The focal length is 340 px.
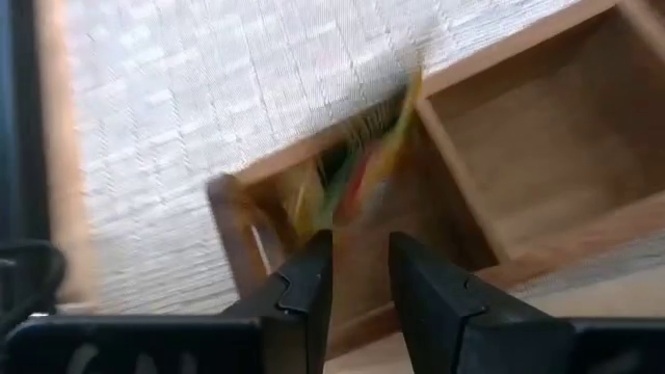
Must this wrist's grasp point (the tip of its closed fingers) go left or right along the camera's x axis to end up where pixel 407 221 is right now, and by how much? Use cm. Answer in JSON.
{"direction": "right", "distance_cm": 2.5}

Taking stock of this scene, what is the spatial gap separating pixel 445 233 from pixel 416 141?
1.79 inches

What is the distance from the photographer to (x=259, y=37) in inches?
8.19

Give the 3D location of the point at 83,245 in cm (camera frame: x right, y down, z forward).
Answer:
(-16.0, 3.5, 21.1)

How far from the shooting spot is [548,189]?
15.2 centimetres

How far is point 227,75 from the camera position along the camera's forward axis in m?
0.21

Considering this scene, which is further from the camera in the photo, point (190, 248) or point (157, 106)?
point (157, 106)

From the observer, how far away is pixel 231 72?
208 millimetres

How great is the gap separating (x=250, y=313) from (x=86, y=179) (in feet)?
0.73

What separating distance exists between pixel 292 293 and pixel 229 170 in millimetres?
146

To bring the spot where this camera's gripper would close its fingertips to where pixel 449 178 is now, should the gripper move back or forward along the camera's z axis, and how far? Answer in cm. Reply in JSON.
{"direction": "forward", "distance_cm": 2.2}

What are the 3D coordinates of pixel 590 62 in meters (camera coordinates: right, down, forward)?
(0.113, -0.056, 0.148)

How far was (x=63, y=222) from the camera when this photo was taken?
0.716 ft

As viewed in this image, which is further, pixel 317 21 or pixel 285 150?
pixel 317 21

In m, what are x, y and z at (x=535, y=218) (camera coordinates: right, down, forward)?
(0.092, 0.013, 0.153)

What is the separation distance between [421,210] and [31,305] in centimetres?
21.9

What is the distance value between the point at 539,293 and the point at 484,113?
0.09 metres

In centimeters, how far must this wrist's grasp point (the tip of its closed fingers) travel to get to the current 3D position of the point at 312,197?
3.9

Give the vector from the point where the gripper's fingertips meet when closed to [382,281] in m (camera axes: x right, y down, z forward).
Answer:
(0.013, 0.025, 0.053)

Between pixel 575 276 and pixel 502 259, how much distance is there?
6.1 centimetres

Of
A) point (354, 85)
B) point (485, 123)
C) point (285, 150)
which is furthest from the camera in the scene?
point (354, 85)

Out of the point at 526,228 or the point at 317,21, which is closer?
the point at 526,228

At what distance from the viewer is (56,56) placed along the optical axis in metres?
0.25

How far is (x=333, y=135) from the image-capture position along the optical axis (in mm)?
133

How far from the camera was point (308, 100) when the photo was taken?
0.19 meters

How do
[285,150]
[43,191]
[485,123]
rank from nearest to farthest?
[285,150] < [485,123] < [43,191]

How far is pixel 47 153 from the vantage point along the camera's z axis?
231 mm
